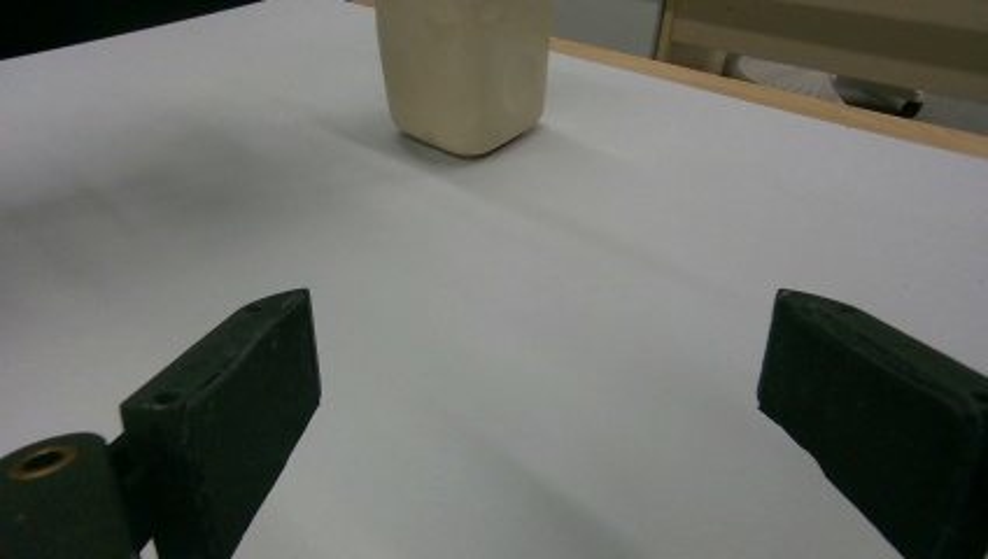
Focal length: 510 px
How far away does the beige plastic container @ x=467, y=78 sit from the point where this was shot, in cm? ~26.4 centimeters
